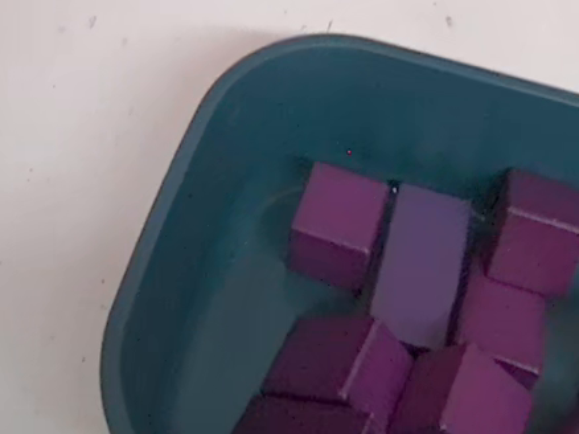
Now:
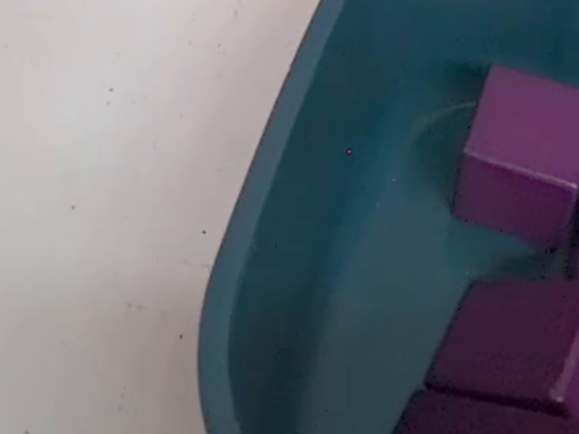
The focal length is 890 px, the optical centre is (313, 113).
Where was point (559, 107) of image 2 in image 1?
[361, 194]
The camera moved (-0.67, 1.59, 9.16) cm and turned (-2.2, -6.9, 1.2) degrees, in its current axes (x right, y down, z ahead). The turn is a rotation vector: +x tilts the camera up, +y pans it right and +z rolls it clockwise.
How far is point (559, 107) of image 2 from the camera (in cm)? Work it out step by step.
In image 1: (361, 194)
Lens distortion: small
Corrected for the turn = (361, 194) rotated by (2.2, 6.9, -1.2) degrees = (471, 158)
Disparity in x = 471 - 559 = -88 px
Pixels from centre = 471 - 313 = 158 px
Depth = (focal length * move right - pixels from centre * move ahead) / disparity = (890 * (-0.67) - 158 * 9.16) / (-88) = (-596.3 - 1447.28) / (-88) = -2043.58 / (-88) = 23.2 cm
